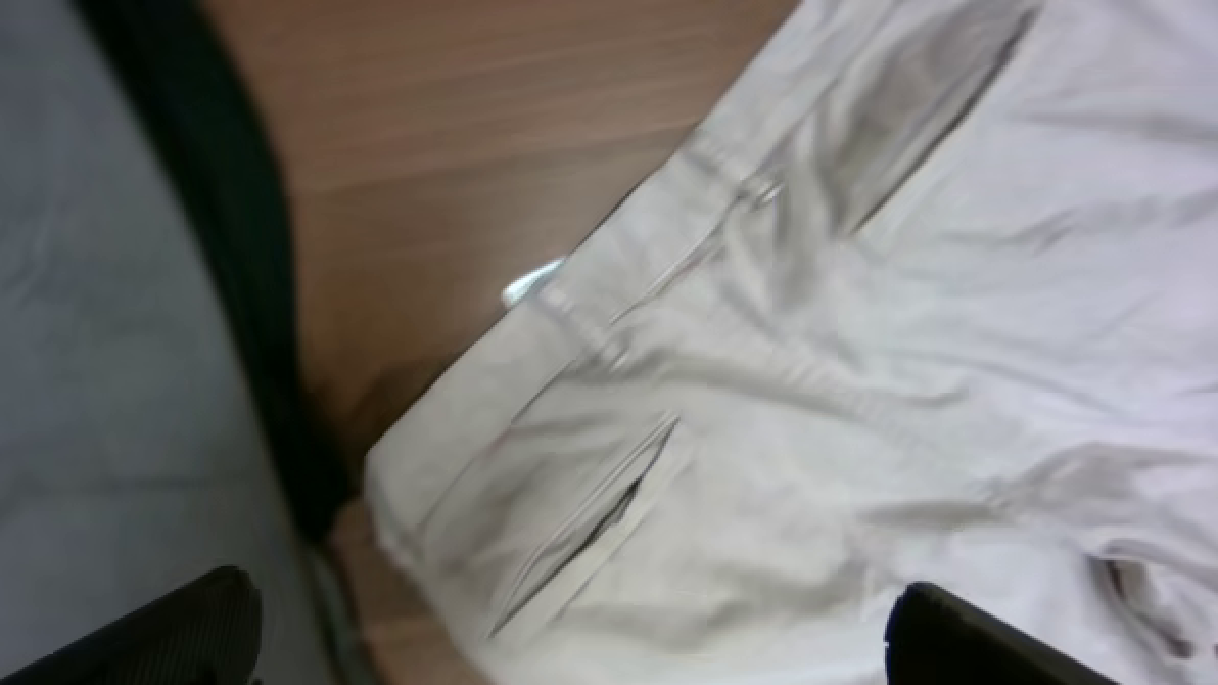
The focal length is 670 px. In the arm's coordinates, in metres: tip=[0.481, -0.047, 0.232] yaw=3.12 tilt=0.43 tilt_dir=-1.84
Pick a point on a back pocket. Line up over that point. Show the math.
Back pocket: at (542, 508)
Going straight down, the gripper lands at: (525, 418)
Gap right in the image ≈ 0.009 m
Gap up in the image ≈ -0.046 m
Image right, in the arm's axes = (cos(yaw), sin(yaw)) = (cos(3.12), sin(3.12)) = (-1.000, 0.022)
Image up, in the arm's axes = (-sin(yaw), cos(yaw)) = (-0.022, -1.000)
Move = gap right × image right + gap up × image up = 0.009 × (-1.000, 0.022) + (-0.046) × (-0.022, -1.000) = (-0.008, 0.046) m
New position = tip + move = (0.481, -0.047) + (-0.008, 0.046) = (0.473, -0.001) m
Distance to move = √((-0.008)² + 0.046²) = 0.047 m
Lined up to begin with (within 0.02 m)? 0.047 ≥ 0.02, so no
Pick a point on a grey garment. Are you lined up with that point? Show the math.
Grey garment: at (101, 491)
Going straight down, the gripper lands at: (525, 418)
Gap right in the image ≈ -0.182 m
Gap up in the image ≈ -0.027 m
Image right, in the arm's axes = (cos(yaw), sin(yaw)) = (cos(3.12), sin(3.12)) = (-1.000, 0.022)
Image up, in the arm's axes = (-sin(yaw), cos(yaw)) = (-0.022, -1.000)
Move = gap right × image right + gap up × image up = -0.182 × (-1.000, 0.022) + (-0.027) × (-0.022, -1.000) = (0.183, 0.023) m
New position = tip + move = (0.481, -0.047) + (0.183, 0.023) = (0.664, -0.024) m
Distance to move = √(0.183² + 0.023²) = 0.184 m
Lined up (within 0.02 m)? 0.184 ≥ 0.02, so no
